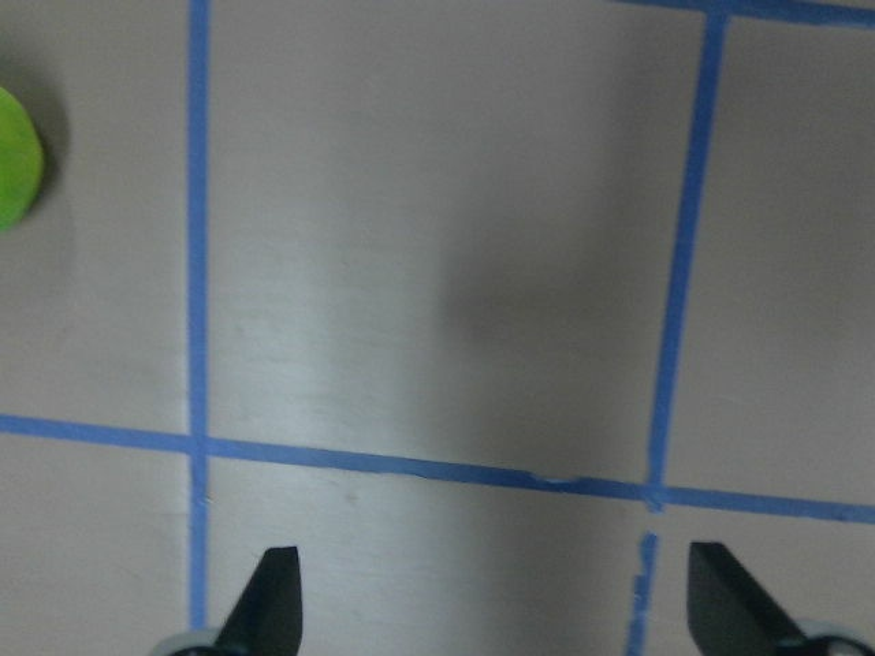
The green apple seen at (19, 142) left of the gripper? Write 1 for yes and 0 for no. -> 1
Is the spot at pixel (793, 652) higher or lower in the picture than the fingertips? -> Lower.
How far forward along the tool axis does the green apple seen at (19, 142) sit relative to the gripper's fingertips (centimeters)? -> 14.1cm.
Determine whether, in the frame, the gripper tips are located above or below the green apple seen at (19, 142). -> Below.
